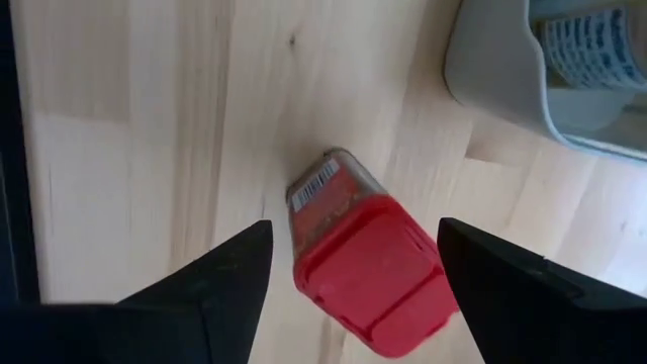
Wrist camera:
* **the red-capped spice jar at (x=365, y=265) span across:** 4.7cm.
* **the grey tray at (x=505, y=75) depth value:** 12.4cm.
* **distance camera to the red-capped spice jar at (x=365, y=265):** 11.7cm.
